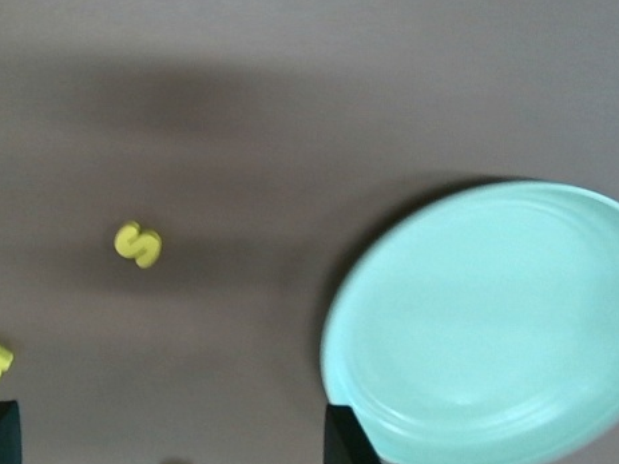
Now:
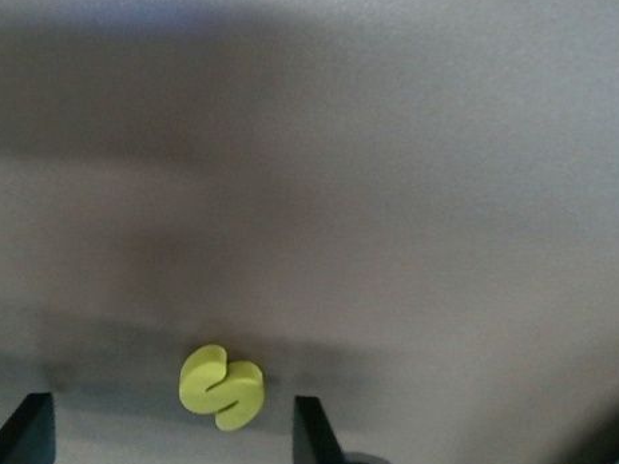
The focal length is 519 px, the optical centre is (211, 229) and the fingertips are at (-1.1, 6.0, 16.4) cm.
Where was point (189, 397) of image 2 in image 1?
[120, 248]
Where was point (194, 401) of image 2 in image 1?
[123, 250]
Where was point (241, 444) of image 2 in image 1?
[150, 281]
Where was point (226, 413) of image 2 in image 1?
[141, 257]
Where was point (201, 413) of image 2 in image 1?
[127, 257]
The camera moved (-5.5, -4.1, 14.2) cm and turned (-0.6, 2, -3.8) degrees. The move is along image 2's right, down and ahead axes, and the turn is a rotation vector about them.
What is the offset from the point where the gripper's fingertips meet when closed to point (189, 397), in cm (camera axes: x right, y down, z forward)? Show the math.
Same point in image 1: (120, 248)
Lens distortion: small
Without the rotation = (120, 248) rotated by (0.6, -2, 3.8) degrees = (100, 236)
Disparity in y = 236 − 397 = -161 px
Pixels from centre = 236 − 229 = 7 px
Depth = (focal length × move down − pixels from centre × move ahead) / disparity = (519 × (-4.1) − 7 × 14.2) / (-161) = (-2127.9 − 99.4) / (-161) = -2227.3 / (-161) = 13.8 cm
Right of the camera = (x − centre x) × depth / focal length = (189 − 211) × 13.8 / 519 = -0.6 cm
Down from the camera = (y − centre y) × depth / focal length = (397 − 229) × 13.8 / 519 = 4.5 cm
Offset = (right, down, depth) − fingertips = (-0.6, 4.5, 13.8) − (-1.1, 6.0, 16.4) = (0.5, -1.5, -2.6) cm
Is that point where the fingertips would close? maybe
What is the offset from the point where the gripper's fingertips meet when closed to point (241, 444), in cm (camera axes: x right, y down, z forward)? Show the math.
Same point in image 1: (150, 281)
Lens distortion: small
Without the rotation = (150, 281) rotated by (0.6, -2, 3.8) degrees = (128, 271)
Disparity in y = 271 − 444 = -173 px
Pixels from centre = 271 − 229 = 42 px
Depth = (focal length × move down − pixels from centre × move ahead) / disparity = (519 × (-4.1) − 42 × 14.2) / (-173) = (-2127.9 − 596.4) / (-173) = -2724.3 / (-173) = 15.7 cm
Right of the camera = (x − centre x) × depth / focal length = (241 − 211) × 15.7 / 519 = 0.9 cm
Down from the camera = (y − centre y) × depth / focal length = (444 − 229) × 15.7 / 519 = 6.5 cm
Offset = (right, down, depth) − fingertips = (0.9, 6.5, 15.7) − (-1.1, 6.0, 16.4) = (2.0, 0.5, -0.7) cm
Is that point where the fingertips would close? yes
